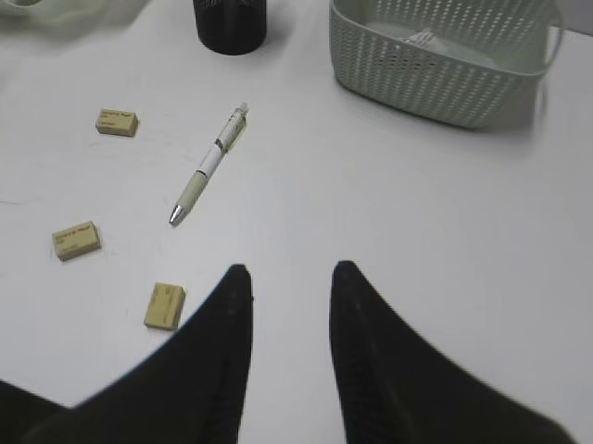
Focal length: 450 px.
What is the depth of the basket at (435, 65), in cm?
38.4
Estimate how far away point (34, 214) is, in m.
0.37
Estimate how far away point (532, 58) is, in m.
0.43
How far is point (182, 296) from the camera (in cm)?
33.6
